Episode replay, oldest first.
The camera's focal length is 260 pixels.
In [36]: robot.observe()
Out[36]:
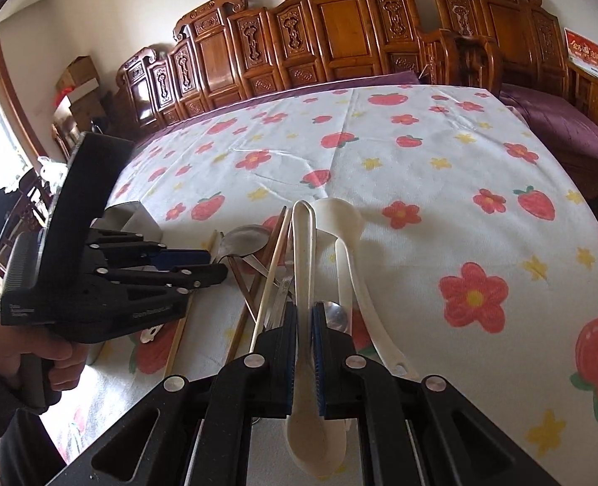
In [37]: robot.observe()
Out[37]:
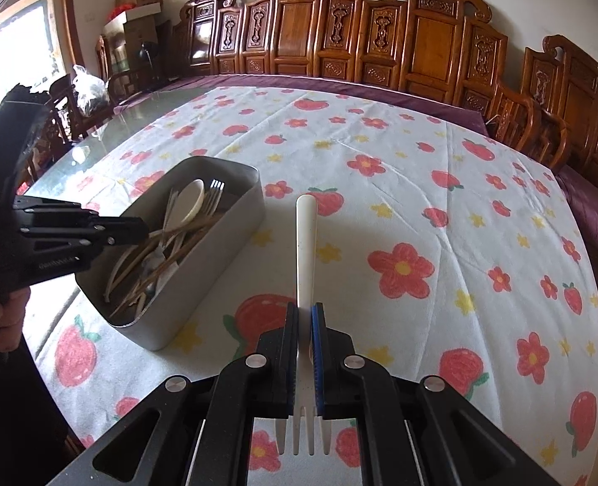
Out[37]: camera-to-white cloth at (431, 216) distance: 29cm.
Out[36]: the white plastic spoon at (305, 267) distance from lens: 14cm.
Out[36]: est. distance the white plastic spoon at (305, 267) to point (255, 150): 31cm.
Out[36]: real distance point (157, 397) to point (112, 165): 10cm.
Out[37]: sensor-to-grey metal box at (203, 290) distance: 22cm.
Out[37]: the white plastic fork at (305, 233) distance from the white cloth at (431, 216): 22cm.
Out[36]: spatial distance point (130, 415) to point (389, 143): 35cm.
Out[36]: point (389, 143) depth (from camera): 30cm.
